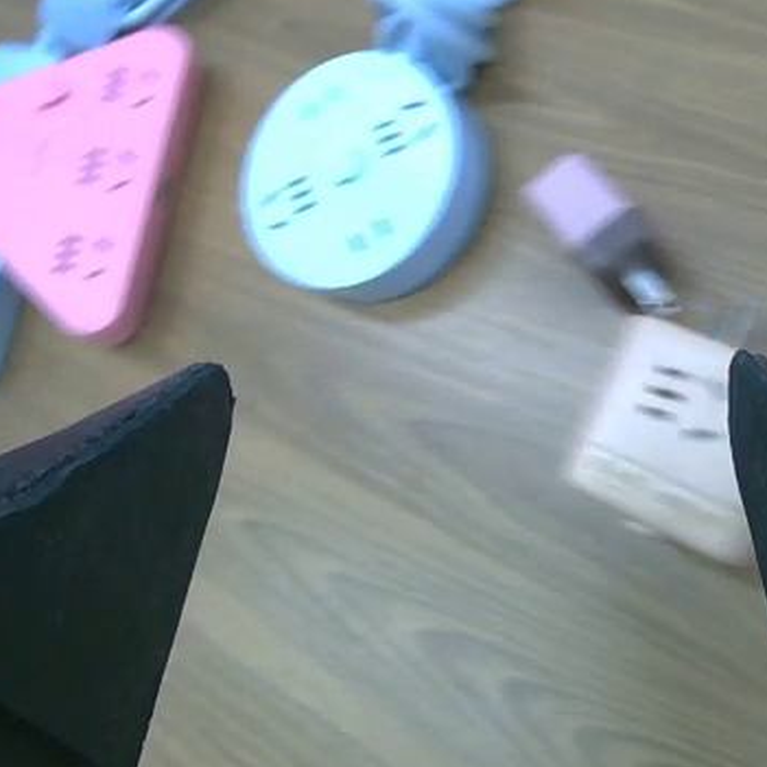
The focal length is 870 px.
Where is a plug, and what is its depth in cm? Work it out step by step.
Position in the image: (593, 217)
Edge pixels: (583, 267), (639, 211)
Span in the image = √((639 - 583)² + (267 - 211)²) = 79 px
Actual span ≈ 2.6 cm
Depth = focal length · actual span / span in the image = 870 · 2.6 / 79 = 28.6 cm
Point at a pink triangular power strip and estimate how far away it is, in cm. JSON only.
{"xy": [57, 162], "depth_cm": 40.1}
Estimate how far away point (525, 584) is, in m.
0.302
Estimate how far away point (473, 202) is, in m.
0.341
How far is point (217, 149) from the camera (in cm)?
42.0
